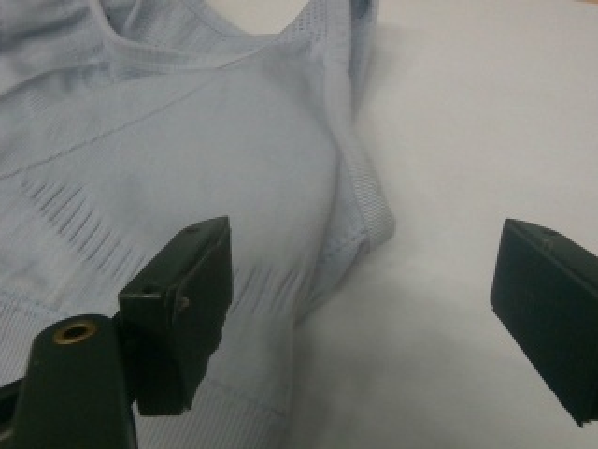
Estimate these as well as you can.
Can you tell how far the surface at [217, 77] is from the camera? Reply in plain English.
The camera is 22.2 cm from the surface at [217, 77].

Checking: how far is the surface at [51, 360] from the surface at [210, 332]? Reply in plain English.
It's about 2.9 cm.

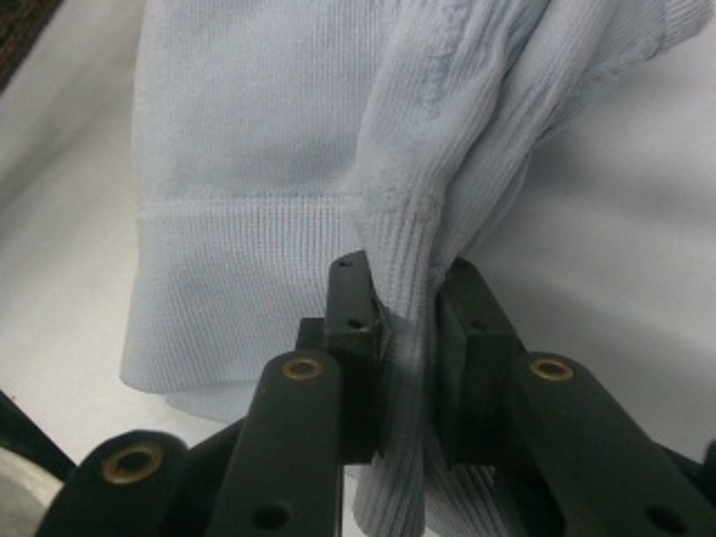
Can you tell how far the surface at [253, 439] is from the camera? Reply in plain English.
The camera is 5.7 cm from the surface at [253, 439].

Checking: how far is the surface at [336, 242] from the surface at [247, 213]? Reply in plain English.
It's about 2.5 cm.

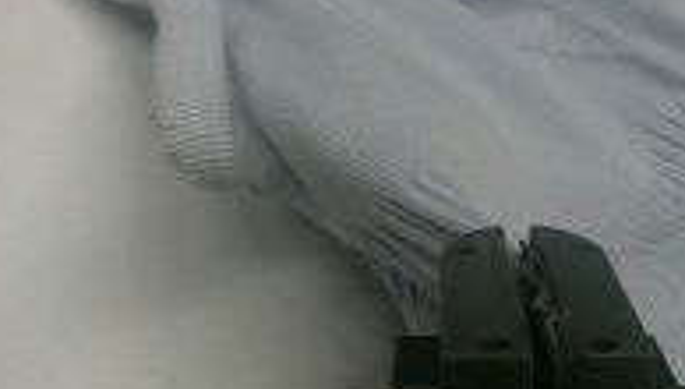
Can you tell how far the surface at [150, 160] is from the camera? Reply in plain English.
The camera is 22.1 cm from the surface at [150, 160].

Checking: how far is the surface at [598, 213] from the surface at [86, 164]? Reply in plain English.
It's about 13.7 cm.

